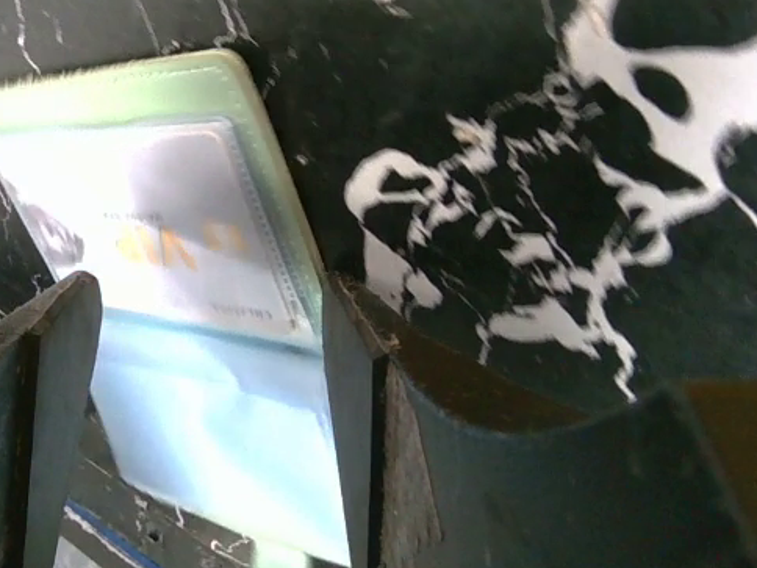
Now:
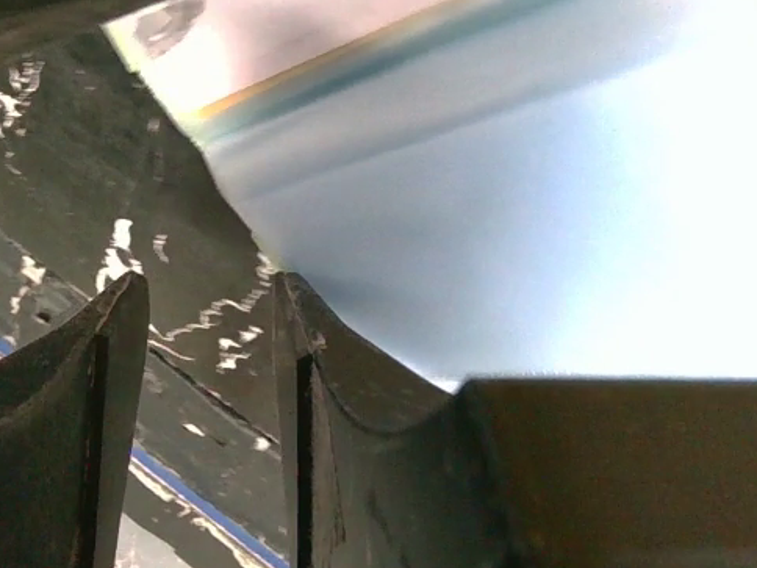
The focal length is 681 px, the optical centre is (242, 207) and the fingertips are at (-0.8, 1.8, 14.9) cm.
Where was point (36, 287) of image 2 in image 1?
[144, 514]
